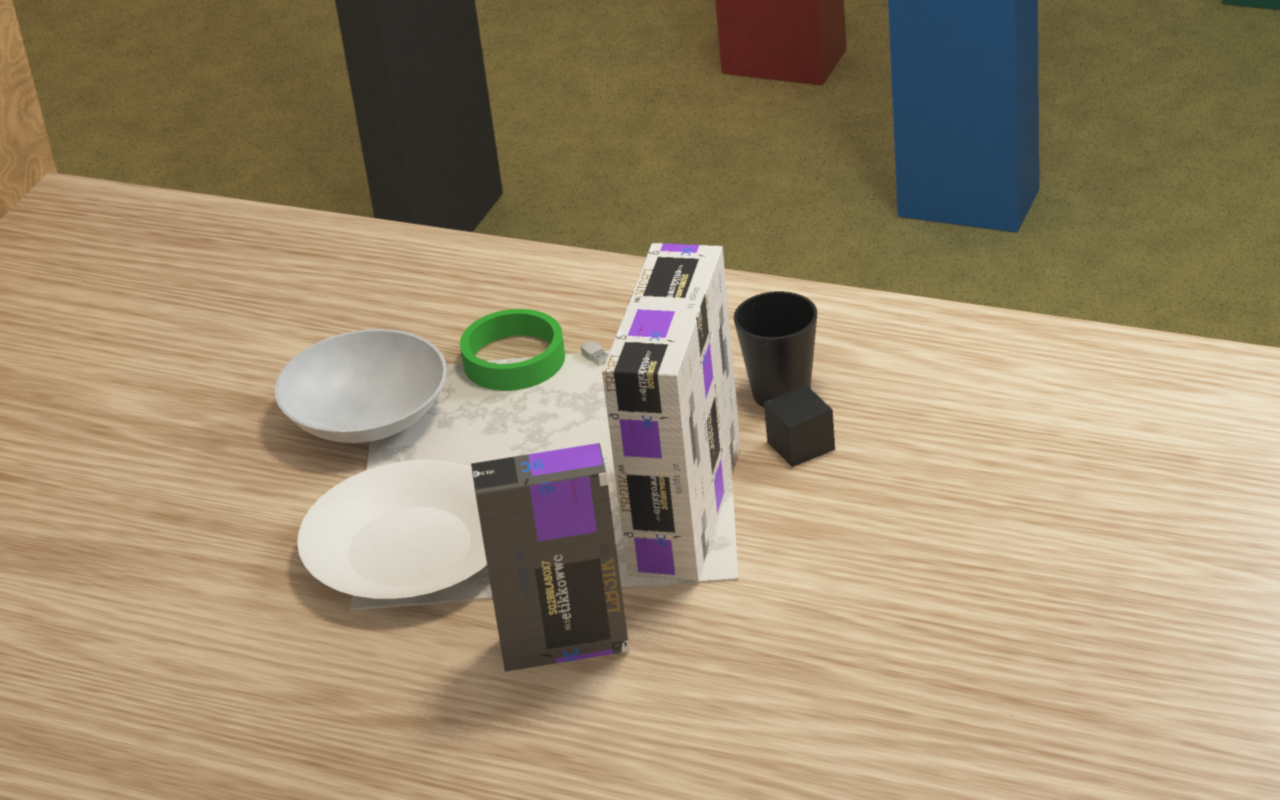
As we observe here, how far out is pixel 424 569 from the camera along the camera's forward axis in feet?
7.116

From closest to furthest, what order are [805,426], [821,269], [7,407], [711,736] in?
[711,736]
[805,426]
[7,407]
[821,269]

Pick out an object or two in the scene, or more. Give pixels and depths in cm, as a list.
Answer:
- box (551, 556): 201.1 cm

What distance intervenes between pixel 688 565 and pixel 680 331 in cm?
19.4

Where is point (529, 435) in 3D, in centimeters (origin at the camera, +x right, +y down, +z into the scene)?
(-9.4, 3.0, 230.6)

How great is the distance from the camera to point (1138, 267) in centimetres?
400.2

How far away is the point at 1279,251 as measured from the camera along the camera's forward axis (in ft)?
13.126

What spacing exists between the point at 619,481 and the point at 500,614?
142mm

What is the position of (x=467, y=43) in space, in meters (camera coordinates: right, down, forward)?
(-0.262, -0.542, 4.122)

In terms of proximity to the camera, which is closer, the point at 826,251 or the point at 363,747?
the point at 363,747

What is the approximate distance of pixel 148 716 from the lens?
206.9cm

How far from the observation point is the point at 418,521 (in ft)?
7.282

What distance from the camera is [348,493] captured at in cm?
223.4

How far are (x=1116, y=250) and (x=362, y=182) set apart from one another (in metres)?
1.224

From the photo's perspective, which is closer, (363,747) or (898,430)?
(363,747)

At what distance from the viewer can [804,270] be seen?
4.078m

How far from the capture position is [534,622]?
2046mm

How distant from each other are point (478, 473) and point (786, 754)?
0.304 meters
